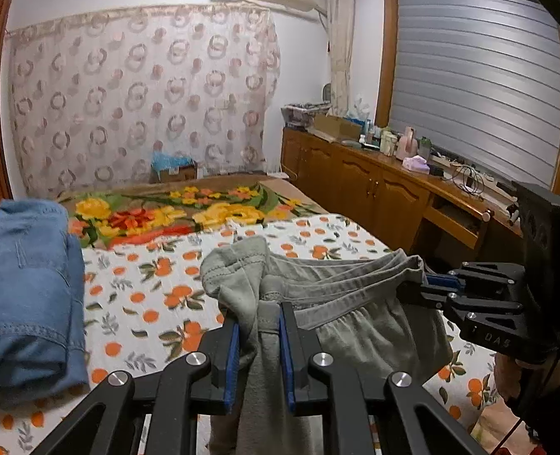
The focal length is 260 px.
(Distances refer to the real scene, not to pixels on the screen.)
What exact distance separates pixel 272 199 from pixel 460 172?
48.46 inches

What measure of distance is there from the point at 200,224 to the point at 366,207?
1.082m

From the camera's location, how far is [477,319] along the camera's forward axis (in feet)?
0.420

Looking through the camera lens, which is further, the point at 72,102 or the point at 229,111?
the point at 229,111

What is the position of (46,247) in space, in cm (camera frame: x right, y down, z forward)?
(-27.2, 1.6, 21.0)

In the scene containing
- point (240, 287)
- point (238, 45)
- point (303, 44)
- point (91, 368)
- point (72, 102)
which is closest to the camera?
point (240, 287)

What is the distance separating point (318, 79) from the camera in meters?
2.202

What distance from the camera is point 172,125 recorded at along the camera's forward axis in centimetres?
179.7

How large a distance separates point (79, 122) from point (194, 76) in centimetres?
95.5

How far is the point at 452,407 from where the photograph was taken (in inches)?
7.60

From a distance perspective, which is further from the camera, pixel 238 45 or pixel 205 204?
pixel 238 45

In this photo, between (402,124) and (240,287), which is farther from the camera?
(402,124)

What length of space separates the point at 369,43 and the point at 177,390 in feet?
7.969

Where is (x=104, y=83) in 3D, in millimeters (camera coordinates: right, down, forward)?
(-1250, -1109, 1361)

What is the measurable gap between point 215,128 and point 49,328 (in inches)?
81.06

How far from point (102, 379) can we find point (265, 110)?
2242 mm

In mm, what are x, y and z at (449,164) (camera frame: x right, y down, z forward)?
(1142, -441, 1430)

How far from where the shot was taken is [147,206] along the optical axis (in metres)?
1.107

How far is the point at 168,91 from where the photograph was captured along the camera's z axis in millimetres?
1655

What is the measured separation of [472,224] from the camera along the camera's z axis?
1071mm

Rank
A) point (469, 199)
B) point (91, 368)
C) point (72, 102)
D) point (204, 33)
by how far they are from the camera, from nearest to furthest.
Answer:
point (91, 368) → point (469, 199) → point (72, 102) → point (204, 33)

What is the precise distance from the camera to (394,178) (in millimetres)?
1404

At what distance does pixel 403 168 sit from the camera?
140.6cm
